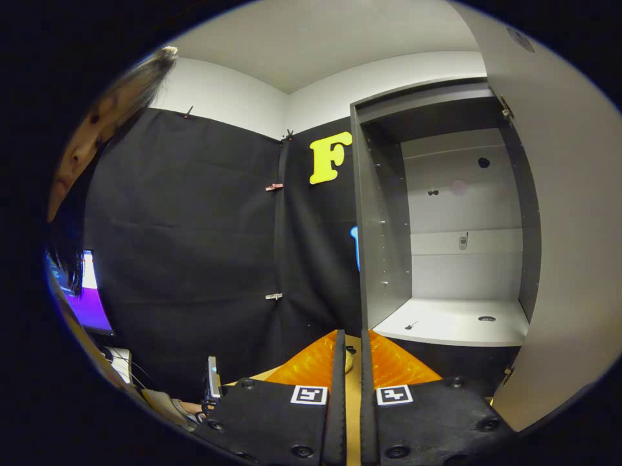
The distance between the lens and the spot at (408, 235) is 0.574 meters.
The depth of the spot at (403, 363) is 0.081 meters.
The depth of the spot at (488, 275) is 0.403 meters.
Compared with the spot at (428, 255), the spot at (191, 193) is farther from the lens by 0.307 meters.
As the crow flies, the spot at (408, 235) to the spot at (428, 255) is 0.093 meters.
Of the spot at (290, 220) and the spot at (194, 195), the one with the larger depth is the spot at (290, 220).
